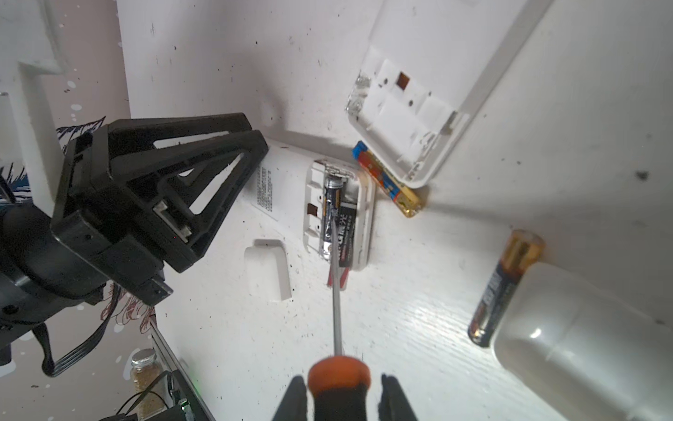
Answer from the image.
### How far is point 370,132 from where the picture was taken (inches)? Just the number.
5.7

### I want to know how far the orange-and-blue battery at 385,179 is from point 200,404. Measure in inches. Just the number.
19.3

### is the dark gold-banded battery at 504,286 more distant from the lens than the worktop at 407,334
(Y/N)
N

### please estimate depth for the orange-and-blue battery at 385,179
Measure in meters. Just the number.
0.140

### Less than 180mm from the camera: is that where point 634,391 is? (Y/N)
Y

